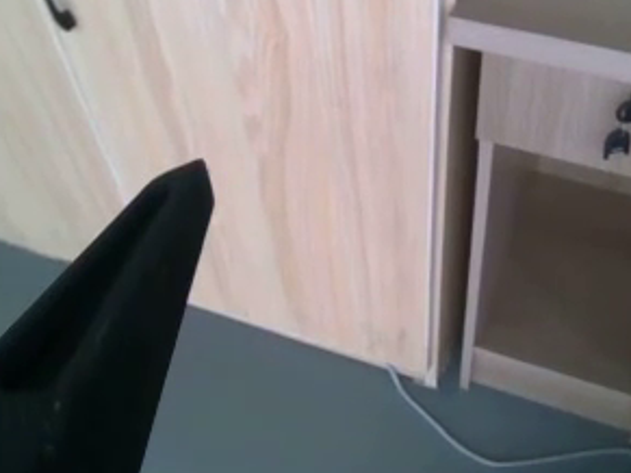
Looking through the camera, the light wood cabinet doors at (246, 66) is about 69 cm away.
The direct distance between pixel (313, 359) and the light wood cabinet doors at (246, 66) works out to 55 cm.
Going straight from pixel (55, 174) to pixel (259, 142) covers 36 cm.
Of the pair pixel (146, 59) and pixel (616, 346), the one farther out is pixel (616, 346).
